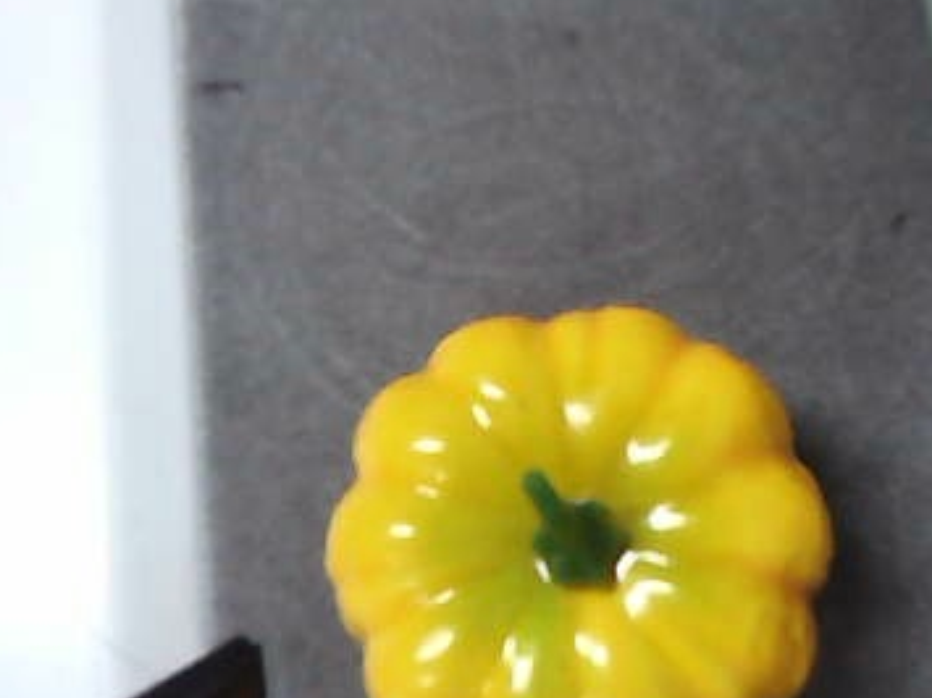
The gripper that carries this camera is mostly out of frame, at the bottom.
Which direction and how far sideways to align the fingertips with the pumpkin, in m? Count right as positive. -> -0.009
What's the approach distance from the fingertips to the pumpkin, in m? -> 0.043
